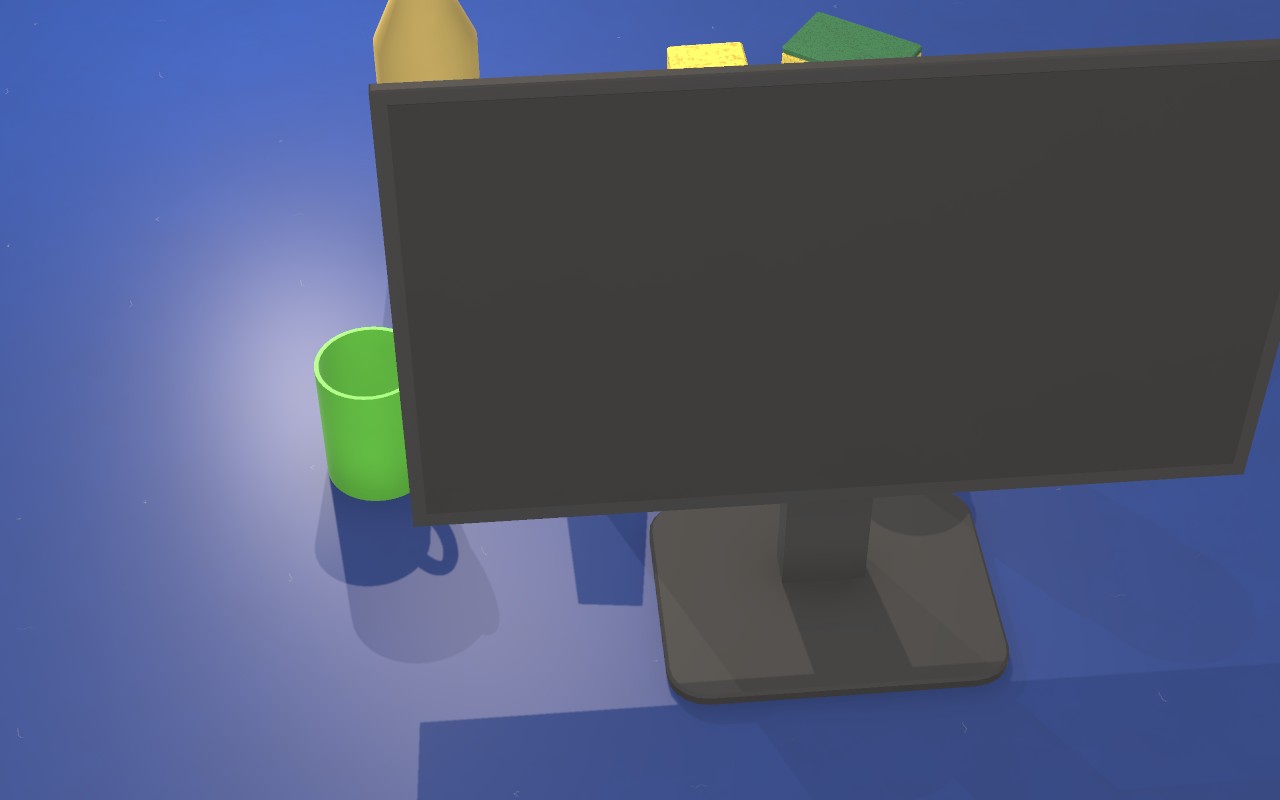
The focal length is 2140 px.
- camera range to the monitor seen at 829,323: 1.24 metres
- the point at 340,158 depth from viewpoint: 1.77 metres
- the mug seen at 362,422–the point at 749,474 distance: 0.27 metres
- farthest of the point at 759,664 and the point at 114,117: the point at 114,117
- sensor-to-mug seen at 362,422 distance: 1.43 metres
